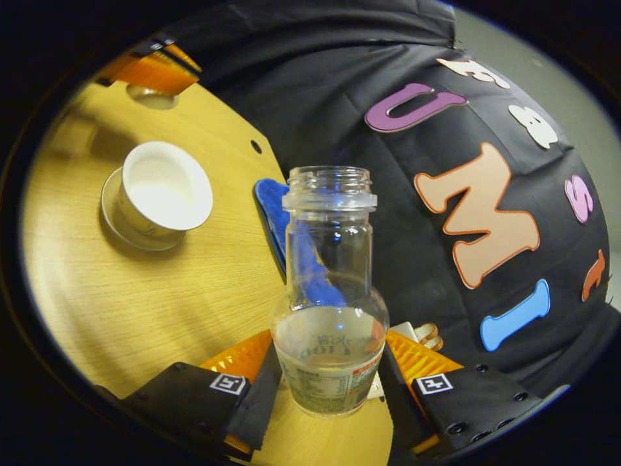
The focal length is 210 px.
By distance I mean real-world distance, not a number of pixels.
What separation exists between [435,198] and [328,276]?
1.731 feet

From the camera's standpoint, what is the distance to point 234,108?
73.3 cm

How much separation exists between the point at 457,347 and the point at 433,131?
76.1 centimetres

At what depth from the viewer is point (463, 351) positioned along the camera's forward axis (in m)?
0.391

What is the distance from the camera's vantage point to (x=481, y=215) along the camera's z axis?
421 millimetres

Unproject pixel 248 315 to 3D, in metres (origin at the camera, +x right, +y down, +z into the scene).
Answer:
(-0.085, 0.121, 0.244)

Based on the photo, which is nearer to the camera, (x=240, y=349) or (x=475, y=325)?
(x=240, y=349)

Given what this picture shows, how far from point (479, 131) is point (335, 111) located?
52.1cm

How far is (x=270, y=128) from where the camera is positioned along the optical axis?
748mm

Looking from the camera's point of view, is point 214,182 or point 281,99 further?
point 281,99

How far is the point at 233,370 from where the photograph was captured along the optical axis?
0.258ft

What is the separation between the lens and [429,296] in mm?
469

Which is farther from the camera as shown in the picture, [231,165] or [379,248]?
[379,248]

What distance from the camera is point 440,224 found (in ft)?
1.553

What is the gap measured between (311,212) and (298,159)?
66.8cm

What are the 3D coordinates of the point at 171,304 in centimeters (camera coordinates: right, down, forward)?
(-14.0, 7.7, 16.0)

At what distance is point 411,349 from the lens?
0.094 m

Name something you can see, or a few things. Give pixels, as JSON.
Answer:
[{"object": "water bottle", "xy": [330, 292]}]
